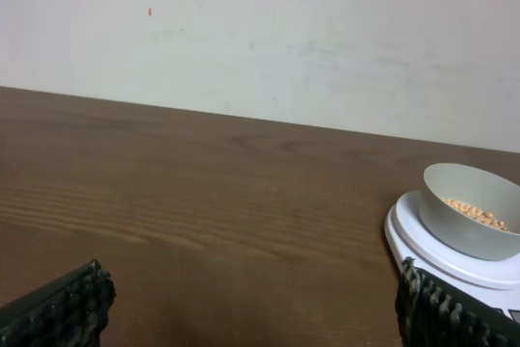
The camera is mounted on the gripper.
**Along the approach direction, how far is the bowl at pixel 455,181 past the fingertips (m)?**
Approximately 0.251 metres.

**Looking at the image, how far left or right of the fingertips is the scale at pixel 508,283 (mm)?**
My estimate is 232 millimetres right.

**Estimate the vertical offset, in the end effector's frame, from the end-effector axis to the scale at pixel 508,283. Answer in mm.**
Move the gripper 145 millimetres down.

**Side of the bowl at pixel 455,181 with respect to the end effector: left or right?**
Looks like right.

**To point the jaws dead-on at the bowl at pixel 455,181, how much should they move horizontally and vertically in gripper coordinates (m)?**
Move the gripper 0.230 metres right and 0.096 metres down.

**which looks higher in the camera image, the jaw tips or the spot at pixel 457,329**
The jaw tips are higher in the camera image.

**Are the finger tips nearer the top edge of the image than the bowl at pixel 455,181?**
No.

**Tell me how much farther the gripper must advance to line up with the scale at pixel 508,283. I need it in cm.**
Close to 14.2 centimetres.

